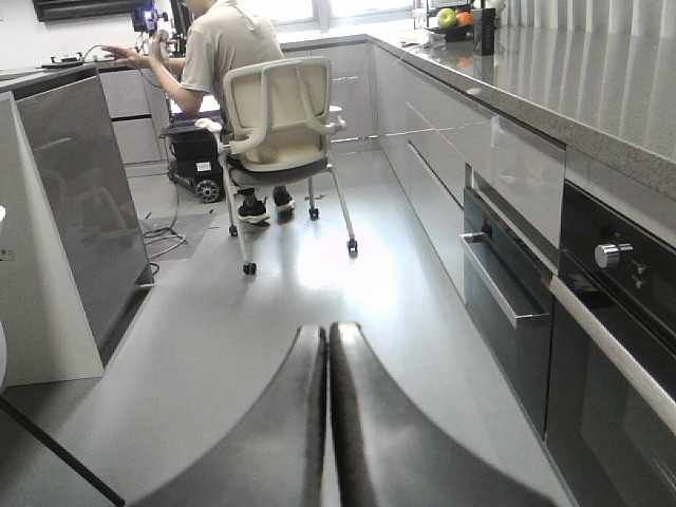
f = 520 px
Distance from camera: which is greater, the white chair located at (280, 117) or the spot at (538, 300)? the white chair located at (280, 117)
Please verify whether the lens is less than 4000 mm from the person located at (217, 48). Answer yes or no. yes
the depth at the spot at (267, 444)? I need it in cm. 7.1 cm
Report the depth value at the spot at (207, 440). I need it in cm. 139.1 cm
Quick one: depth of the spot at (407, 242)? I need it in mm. 2392 mm
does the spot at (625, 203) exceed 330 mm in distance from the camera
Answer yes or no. yes
